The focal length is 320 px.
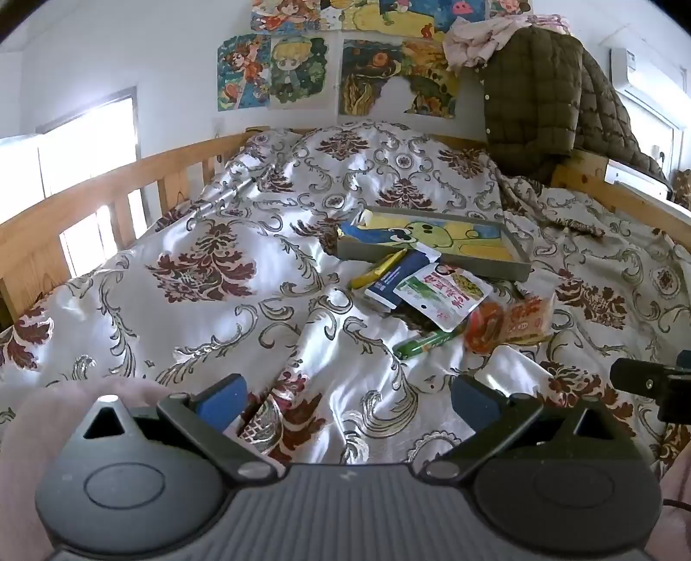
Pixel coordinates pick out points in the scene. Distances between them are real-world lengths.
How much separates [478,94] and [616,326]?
1278 mm

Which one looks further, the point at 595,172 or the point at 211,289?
the point at 595,172

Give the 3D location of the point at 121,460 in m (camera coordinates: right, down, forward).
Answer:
(-0.050, 0.036, 0.051)

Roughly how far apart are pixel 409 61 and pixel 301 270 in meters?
1.231

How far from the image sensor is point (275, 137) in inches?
44.00

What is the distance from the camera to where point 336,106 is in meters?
1.233

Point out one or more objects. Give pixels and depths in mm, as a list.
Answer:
- grey tray [514, 269]: 507 mm
- yellow stick [376, 272]: 443 mm
- green sausage stick [426, 343]: 365 mm
- quilted olive jacket [544, 99]: 759 mm
- dark blue packet [400, 276]: 443 mm
- white packet [445, 296]: 426 mm

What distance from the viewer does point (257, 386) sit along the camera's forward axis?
0.927 feet

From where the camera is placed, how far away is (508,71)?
0.832m

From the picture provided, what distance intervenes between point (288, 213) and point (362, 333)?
0.366 metres

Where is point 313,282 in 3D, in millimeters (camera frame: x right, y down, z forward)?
(-54, -24, 478)

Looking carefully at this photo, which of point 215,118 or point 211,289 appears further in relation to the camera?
point 215,118

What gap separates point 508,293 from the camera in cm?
49.7

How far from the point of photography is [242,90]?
1.169 m

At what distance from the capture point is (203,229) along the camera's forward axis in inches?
18.78

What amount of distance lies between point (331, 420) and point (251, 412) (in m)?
0.073

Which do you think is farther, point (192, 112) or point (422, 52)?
point (192, 112)

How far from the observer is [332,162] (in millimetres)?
880
